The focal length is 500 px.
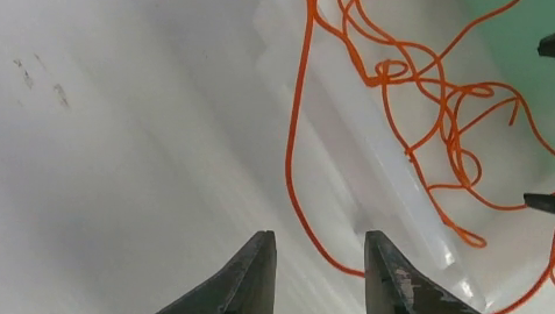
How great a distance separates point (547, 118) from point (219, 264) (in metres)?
0.169

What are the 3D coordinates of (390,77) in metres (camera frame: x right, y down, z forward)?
(0.053, -0.037, 0.234)

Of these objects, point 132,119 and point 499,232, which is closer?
point 132,119

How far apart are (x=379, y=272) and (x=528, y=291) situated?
7.39 inches

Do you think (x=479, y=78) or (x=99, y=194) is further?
(x=479, y=78)

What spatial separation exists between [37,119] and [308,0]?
0.124m

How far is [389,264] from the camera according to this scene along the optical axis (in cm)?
10.8

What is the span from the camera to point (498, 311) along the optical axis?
24.7cm

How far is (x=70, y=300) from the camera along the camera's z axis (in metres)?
0.211

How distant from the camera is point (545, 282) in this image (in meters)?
0.253

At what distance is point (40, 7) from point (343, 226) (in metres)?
0.156

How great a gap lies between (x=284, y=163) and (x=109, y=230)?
79mm

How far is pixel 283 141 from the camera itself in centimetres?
22.8

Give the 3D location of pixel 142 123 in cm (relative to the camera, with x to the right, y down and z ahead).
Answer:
(-5.6, -1.4, 21.7)

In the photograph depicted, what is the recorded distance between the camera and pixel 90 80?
214 mm

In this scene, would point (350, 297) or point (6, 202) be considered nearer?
point (6, 202)

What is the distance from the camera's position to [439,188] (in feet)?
0.788

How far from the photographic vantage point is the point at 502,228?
0.247 metres

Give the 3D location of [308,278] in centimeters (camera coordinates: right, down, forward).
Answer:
(1.5, 5.6, 22.9)

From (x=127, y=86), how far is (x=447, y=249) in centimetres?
14.3

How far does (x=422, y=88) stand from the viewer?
238mm
